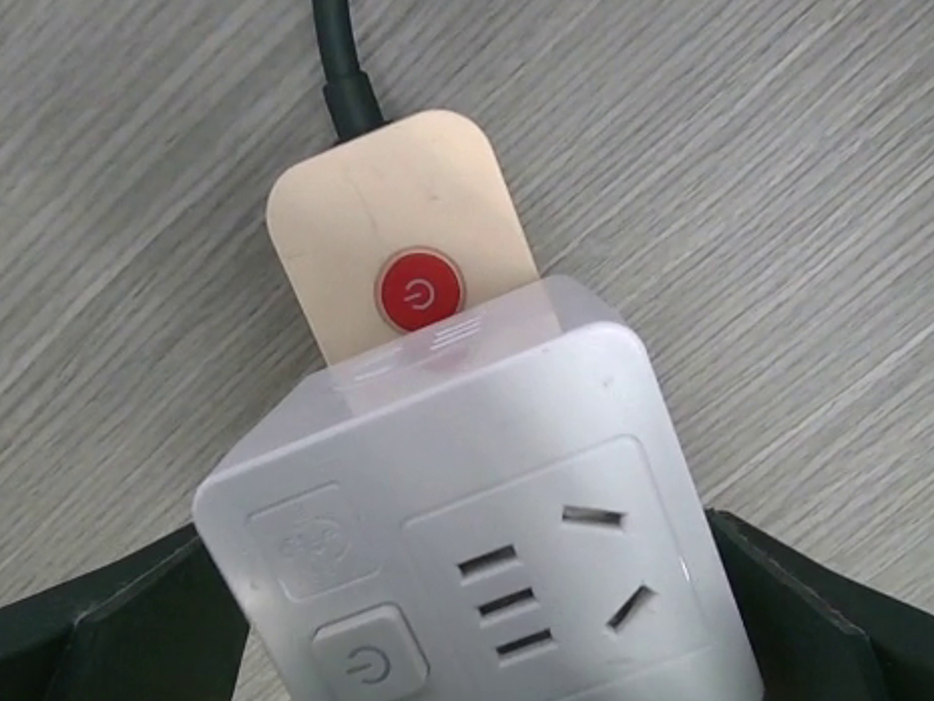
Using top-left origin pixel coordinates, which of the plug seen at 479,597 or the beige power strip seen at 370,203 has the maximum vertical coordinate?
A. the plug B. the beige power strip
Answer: A.
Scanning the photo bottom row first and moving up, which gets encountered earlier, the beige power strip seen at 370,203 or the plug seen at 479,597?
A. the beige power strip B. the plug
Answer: B.
